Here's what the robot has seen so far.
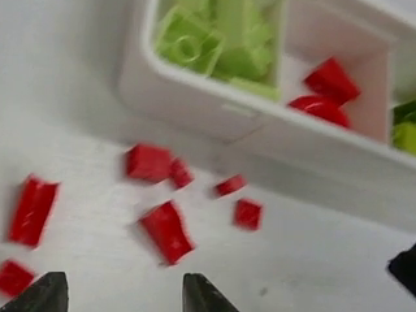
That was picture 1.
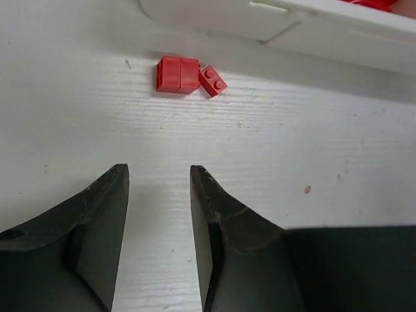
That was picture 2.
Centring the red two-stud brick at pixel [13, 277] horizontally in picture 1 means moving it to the right.
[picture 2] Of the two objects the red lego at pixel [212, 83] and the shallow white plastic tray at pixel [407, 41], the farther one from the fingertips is the shallow white plastic tray.
